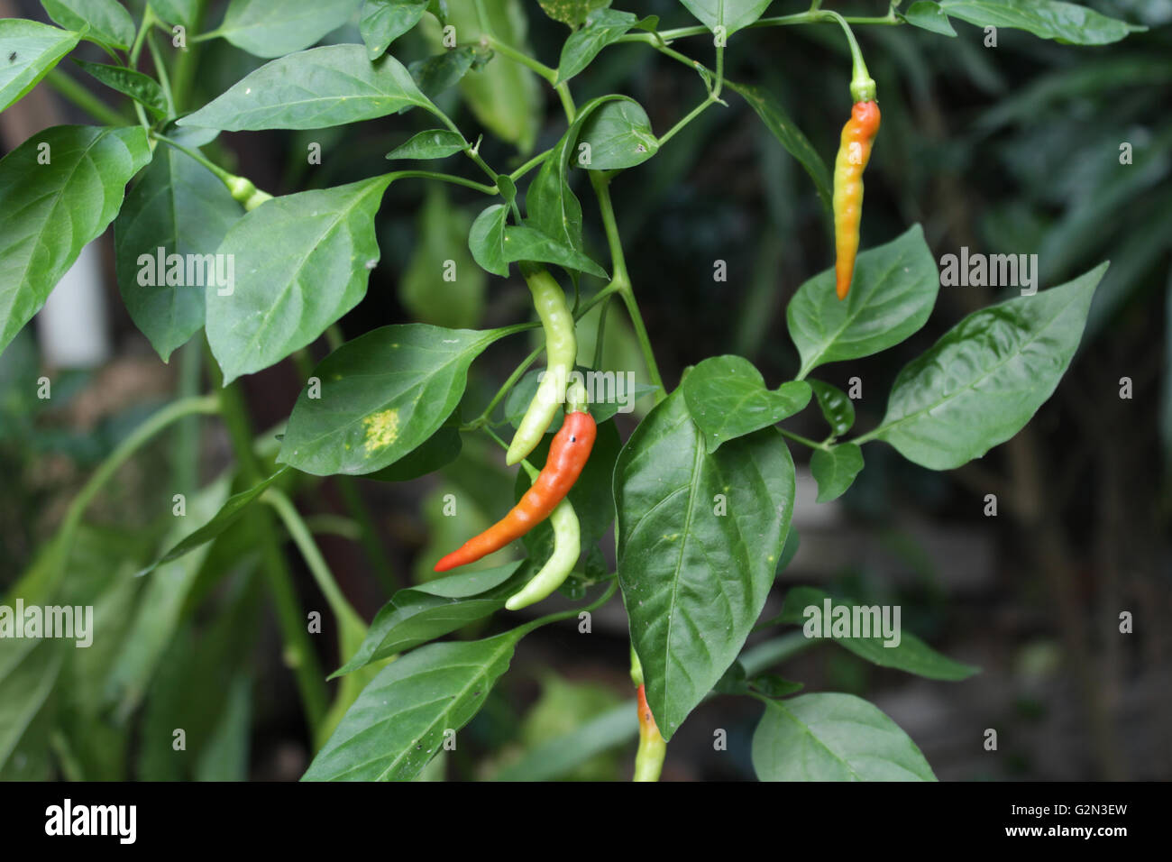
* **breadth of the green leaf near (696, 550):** 3.7 cm
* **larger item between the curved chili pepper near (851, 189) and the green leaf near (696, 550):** The green leaf
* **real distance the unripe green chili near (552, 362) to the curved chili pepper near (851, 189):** 8.5 cm
